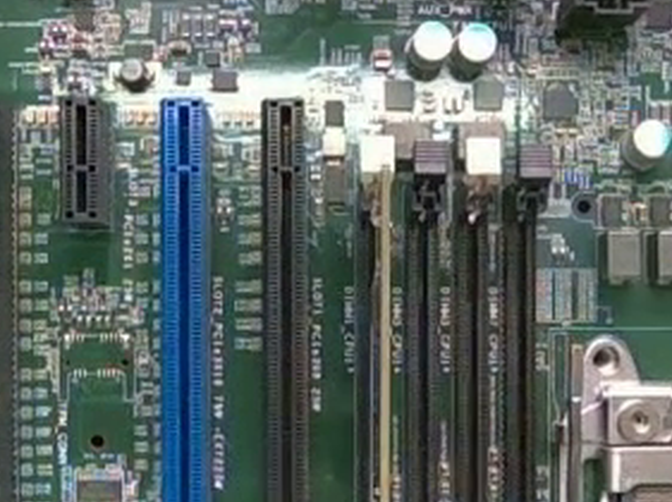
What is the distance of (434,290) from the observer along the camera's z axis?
19.6 centimetres

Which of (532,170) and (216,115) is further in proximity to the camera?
(216,115)

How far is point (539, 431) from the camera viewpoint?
0.639 feet

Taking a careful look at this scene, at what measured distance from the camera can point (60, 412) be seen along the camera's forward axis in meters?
0.19

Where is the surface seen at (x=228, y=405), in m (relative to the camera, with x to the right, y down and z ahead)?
(-0.022, 0.032, 0.195)

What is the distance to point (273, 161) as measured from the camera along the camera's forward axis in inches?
7.67

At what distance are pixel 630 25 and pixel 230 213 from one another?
0.301ft

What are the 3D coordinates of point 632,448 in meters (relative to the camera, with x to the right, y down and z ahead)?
(0.062, 0.041, 0.192)

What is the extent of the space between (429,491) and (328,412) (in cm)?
2.6

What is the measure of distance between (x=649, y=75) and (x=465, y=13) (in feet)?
0.14

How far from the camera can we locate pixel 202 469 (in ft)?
0.61

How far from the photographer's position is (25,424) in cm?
19.4

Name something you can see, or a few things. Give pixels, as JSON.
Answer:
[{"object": "ram", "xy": [383, 486]}]

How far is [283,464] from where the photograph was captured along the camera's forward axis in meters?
0.19

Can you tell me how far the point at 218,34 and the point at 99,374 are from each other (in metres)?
0.07

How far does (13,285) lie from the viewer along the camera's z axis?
19.6 cm
